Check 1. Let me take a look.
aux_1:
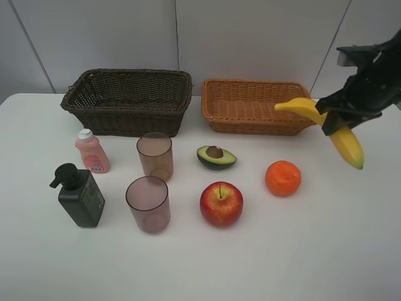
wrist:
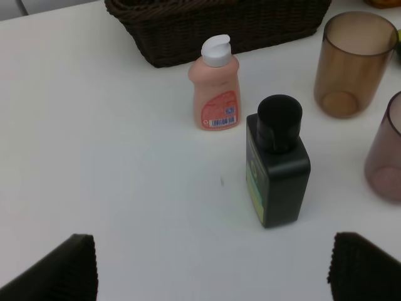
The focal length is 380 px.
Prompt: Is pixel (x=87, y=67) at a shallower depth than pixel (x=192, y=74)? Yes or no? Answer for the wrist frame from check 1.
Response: No

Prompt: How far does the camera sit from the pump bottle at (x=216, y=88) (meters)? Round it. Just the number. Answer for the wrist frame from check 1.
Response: 0.40

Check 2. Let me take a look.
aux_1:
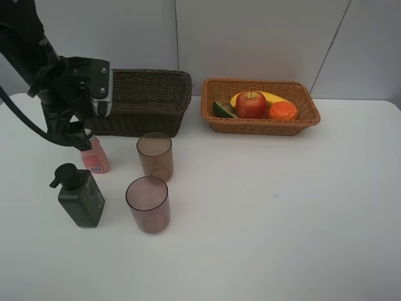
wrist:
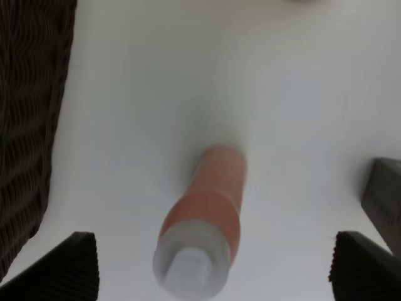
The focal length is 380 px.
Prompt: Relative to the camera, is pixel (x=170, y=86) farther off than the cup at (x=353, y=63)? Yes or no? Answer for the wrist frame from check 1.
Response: Yes

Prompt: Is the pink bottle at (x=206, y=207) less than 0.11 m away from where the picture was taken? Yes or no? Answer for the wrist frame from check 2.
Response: No

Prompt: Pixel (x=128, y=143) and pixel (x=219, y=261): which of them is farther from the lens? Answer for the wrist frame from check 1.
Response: pixel (x=128, y=143)

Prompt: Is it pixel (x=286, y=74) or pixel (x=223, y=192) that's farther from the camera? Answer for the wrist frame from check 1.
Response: pixel (x=286, y=74)

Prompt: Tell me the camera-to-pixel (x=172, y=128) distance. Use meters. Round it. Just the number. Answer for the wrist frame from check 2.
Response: 0.24

